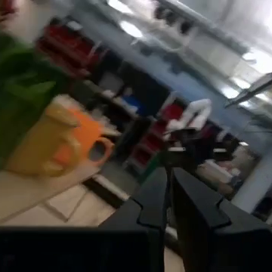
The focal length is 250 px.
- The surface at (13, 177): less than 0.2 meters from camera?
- no
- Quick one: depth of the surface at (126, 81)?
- 4.92 meters
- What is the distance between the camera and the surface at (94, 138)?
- 0.47 meters
